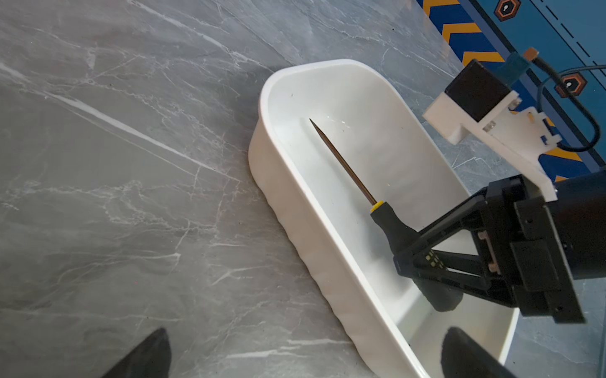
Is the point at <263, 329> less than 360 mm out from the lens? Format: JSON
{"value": true}
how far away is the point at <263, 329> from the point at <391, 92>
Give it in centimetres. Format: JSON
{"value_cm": 23.2}
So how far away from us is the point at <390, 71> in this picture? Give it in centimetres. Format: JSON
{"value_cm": 43.1}
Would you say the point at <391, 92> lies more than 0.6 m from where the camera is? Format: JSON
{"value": false}
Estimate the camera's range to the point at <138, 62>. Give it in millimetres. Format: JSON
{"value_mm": 235}
